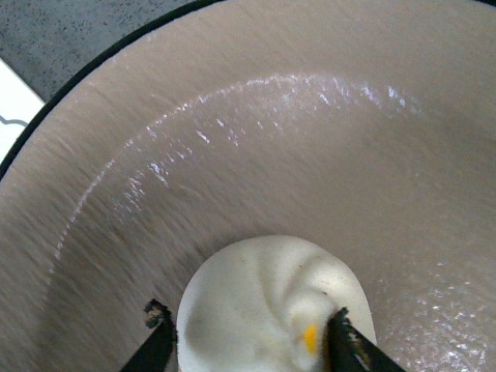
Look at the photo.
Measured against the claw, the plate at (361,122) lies right.
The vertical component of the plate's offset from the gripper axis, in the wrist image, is four centimetres up.
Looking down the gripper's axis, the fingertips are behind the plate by six centimetres.
